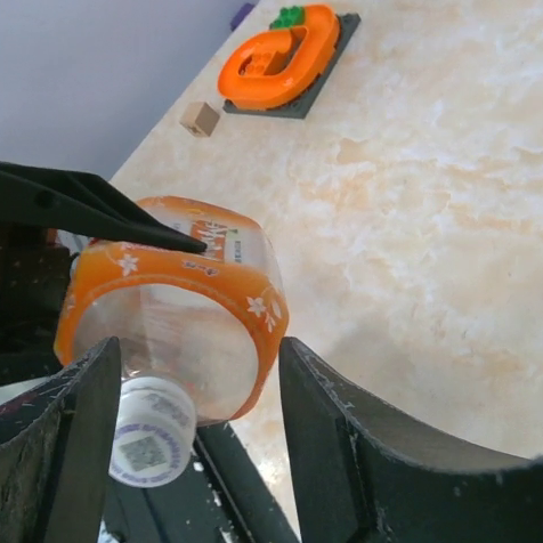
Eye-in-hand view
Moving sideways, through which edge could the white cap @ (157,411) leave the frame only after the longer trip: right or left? Right
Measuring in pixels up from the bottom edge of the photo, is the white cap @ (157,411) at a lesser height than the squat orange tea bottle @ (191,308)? Yes
